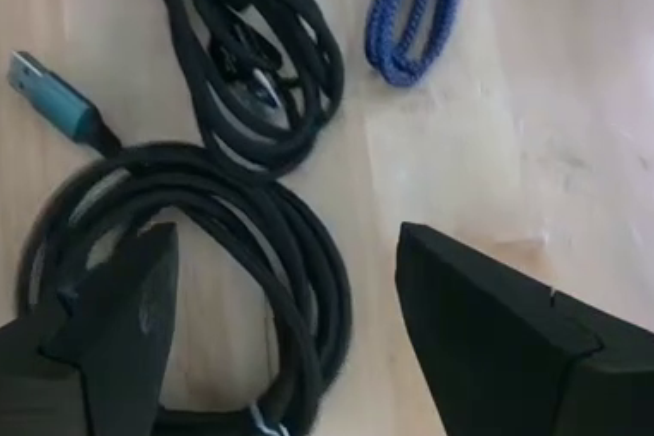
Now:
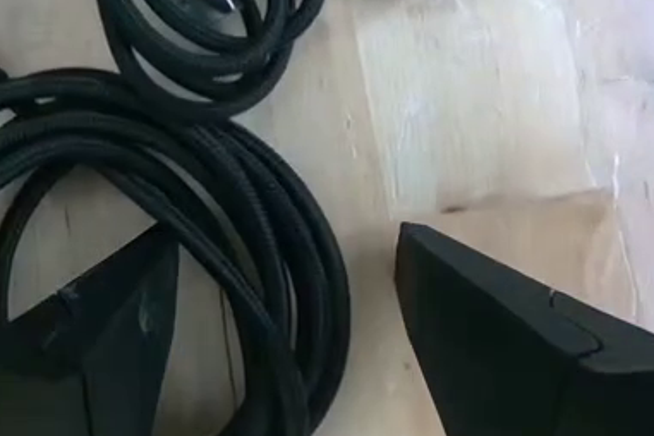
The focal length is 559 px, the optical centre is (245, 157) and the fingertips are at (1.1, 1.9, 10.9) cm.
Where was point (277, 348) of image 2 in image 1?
[302, 336]
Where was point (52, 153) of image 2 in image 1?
[153, 201]
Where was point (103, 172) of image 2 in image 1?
[189, 214]
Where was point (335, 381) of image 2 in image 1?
[340, 360]
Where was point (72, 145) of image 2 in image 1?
[168, 195]
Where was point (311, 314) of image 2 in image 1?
[326, 316]
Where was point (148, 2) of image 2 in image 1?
[222, 100]
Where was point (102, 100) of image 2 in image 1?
[189, 165]
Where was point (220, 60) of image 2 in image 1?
[273, 144]
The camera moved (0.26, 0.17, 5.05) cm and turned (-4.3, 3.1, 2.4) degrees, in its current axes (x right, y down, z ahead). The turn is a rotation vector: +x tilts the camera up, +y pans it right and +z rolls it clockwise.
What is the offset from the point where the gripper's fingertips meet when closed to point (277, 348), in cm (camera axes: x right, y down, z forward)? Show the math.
In image 1: (302, 336)
Lens distortion: small
Without the rotation = (302, 336) rotated by (4.3, -3.1, -2.4) degrees = (277, 288)
Parallax in y = 288 − 348 = -60 px
Pixels from centre = 288 − 157 = 131 px
Depth = (focal length × move down − pixels from centre × move ahead) / parallax = (559 × 0.17 − 131 × 5.05) / (-60) = (95.03 − 661.55) / (-60) = -566.52 / (-60) = 9.4 cm
Right of the camera = (x − centre x) × depth / focal length = (277 − 245) × 9.4 / 559 = 0.5 cm
Down from the camera = (y − centre y) × depth / focal length = (348 − 157) × 9.4 / 559 = 3.2 cm
From the fingertips = (right, down, depth) − fingertips = (0.5, 3.2, 9.4) − (1.1, 1.9, 10.9) = (-0.6, 1.3, -1.5) cm
Between the fingers? yes
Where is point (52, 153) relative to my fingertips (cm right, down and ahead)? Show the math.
In image 1: (153, 201)
Lens distortion: small
Without the rotation = (153, 201) rotated by (4.3, -3.1, -2.4) degrees = (123, 164)
Parallax in x = 123 − 52 = 71 px
Pixels from centre = 123 − 245 = -122 px
Depth = (focal length × move right − pixels from centre × move ahead) / parallax = (559 × 0.26 − (-122) × 5.05) / 71 = (145.34 − (-616.1)) / 71 = 761.44 / 71 = 10.7 cm
Right of the camera = (x − centre x) × depth / focal length = (52 − 245) × 10.7 / 559 = -3.7 cm
Down from the camera = (y − centre y) × depth / focal length = (153 − 157) × 10.7 / 559 = -0.1 cm
From the fingertips = (right, down, depth) − fingertips = (-3.7, -0.1, 10.7) − (1.1, 1.9, 10.9) = (-4.8, -2.0, -0.2) cm
Between the fingers? no
